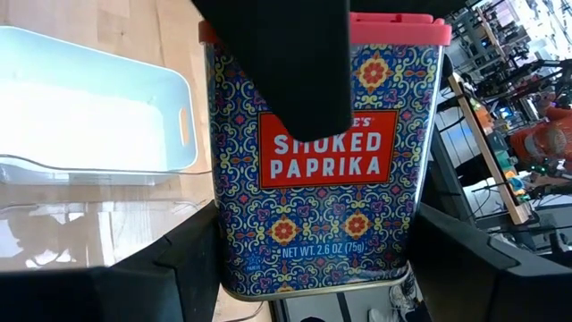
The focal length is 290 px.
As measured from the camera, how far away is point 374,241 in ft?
0.290

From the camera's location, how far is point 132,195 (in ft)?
1.216

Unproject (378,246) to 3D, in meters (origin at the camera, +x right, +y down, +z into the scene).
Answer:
(0.028, 0.026, 0.089)

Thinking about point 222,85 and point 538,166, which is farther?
point 538,166

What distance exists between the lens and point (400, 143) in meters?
0.079

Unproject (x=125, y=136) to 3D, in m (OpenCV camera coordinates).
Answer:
(-0.219, -0.035, 0.388)

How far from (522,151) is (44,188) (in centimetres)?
305.5

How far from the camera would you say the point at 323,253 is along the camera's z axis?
0.087 m

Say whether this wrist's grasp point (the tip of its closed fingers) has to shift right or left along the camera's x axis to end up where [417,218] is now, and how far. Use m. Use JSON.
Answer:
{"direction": "right", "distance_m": 0.031}

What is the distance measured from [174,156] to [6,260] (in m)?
0.196

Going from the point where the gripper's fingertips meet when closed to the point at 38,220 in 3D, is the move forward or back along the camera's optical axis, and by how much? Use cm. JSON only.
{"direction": "forward", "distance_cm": 19.1}

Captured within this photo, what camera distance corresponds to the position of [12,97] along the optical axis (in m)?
0.319

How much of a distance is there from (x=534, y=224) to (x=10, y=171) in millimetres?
2839

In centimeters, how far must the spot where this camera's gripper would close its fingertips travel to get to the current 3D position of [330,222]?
2.5

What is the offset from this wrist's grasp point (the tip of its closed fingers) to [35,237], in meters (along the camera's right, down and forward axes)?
(-0.270, 0.059, 0.185)

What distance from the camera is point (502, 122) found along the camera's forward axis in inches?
97.82

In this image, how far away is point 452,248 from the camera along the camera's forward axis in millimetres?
75

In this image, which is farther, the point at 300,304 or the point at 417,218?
the point at 300,304

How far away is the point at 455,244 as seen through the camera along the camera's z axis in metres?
0.074

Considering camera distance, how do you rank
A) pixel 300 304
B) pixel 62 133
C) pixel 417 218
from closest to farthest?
pixel 417 218 → pixel 62 133 → pixel 300 304

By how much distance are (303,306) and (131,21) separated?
58.87 inches

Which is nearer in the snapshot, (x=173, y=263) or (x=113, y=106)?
(x=173, y=263)

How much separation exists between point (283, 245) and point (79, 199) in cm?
34.3

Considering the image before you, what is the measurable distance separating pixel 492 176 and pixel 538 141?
0.469 metres

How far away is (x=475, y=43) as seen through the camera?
3.667 metres

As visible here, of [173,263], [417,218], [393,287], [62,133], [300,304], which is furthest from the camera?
[393,287]

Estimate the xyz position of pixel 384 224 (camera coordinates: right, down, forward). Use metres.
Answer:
(0.029, 0.019, 0.087)
